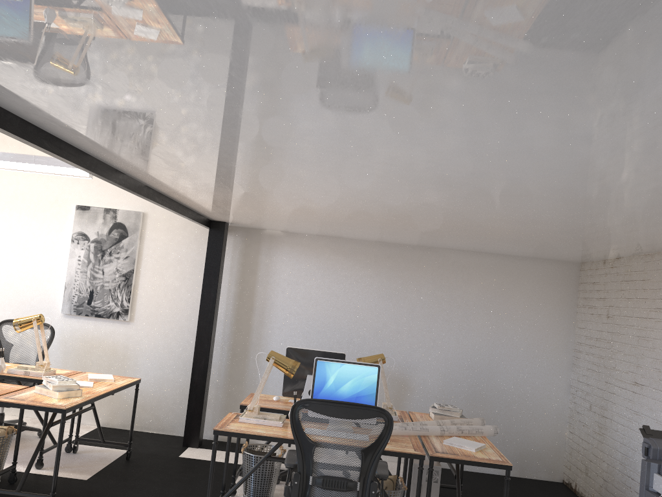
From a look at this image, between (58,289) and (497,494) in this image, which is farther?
(58,289)

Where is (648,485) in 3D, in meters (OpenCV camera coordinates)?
(1.84, 1.32, 3.31)

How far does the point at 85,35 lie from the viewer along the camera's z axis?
4.97 feet

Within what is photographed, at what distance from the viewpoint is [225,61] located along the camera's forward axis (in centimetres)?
159

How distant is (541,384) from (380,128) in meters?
4.77

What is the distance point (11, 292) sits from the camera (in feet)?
20.5

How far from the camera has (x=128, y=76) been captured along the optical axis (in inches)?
70.7

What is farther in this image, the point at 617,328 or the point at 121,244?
the point at 121,244

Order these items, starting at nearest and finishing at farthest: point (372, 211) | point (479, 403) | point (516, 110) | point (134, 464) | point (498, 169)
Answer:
1. point (516, 110)
2. point (498, 169)
3. point (372, 211)
4. point (134, 464)
5. point (479, 403)

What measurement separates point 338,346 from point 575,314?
2510mm

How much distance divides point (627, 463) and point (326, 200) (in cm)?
330

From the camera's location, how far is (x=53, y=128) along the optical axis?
260 cm

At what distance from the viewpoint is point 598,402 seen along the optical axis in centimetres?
528

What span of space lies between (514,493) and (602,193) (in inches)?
146

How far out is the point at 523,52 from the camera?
1.33 metres

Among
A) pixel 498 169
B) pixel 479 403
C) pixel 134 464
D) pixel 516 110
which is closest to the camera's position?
pixel 516 110

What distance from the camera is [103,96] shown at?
80.1 inches

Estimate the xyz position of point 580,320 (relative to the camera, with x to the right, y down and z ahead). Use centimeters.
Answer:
(257, 65, 591)

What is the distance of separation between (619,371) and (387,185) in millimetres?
3212

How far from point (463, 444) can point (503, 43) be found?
321 cm

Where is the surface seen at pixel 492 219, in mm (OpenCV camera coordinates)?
(1076, -251, 3826)

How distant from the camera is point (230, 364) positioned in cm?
611

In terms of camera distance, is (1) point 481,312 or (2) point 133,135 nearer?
(2) point 133,135
